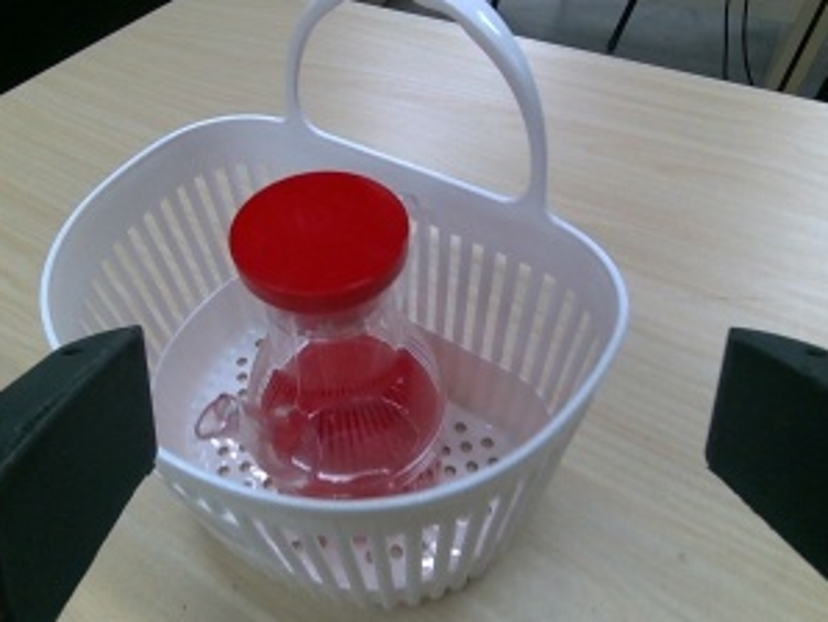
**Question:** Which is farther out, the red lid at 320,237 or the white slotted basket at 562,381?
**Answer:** The white slotted basket is further.

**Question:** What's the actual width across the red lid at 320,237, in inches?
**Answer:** Just about 1.6 in.

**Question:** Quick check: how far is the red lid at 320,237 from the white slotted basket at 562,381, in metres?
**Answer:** Around 0.095 m.

